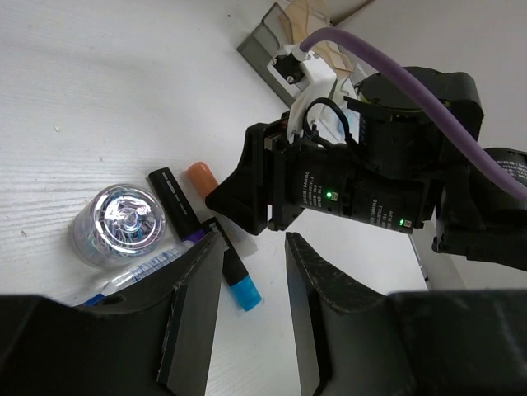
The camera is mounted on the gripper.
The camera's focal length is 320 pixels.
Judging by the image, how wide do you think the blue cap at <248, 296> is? ~0.023 m
